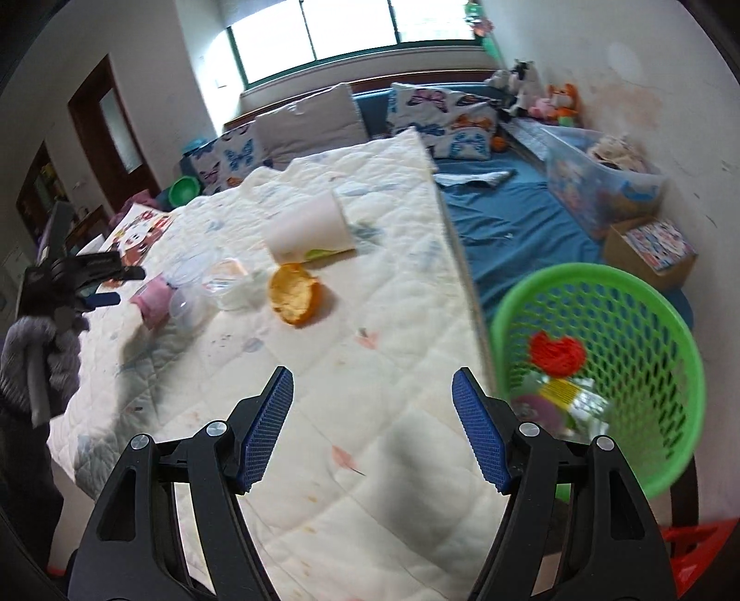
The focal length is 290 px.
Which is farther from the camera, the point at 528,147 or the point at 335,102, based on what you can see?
the point at 335,102

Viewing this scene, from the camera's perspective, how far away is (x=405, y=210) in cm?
34.6

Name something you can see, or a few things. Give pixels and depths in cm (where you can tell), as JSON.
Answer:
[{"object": "cardboard box", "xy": [652, 245]}, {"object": "blue sheet", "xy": [504, 222], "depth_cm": 79.5}, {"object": "paper cup", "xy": [310, 229], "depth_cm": 27.2}, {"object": "green basket", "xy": [657, 324]}, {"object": "orange peel", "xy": [294, 294], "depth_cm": 25.4}, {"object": "clear storage bin", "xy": [597, 185]}]

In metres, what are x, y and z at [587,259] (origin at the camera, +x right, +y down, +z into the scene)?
(0.590, -0.107, 0.613)

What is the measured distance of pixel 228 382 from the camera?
0.220 metres

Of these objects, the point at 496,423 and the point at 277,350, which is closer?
the point at 496,423

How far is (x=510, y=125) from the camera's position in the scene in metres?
1.162

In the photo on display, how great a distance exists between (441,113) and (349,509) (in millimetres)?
1580

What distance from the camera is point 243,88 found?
1.841 meters

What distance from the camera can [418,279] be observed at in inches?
10.15

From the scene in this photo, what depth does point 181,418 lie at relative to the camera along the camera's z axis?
0.199m

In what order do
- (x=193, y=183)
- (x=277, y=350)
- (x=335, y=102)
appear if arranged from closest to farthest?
(x=277, y=350)
(x=335, y=102)
(x=193, y=183)

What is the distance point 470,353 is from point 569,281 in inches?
7.33

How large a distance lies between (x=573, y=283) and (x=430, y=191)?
0.229 m

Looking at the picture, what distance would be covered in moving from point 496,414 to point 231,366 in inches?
8.94

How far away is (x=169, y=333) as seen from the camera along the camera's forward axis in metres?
0.283

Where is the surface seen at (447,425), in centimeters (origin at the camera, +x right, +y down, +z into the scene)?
(4.8, 8.1, 16.5)

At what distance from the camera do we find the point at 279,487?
0.152 meters
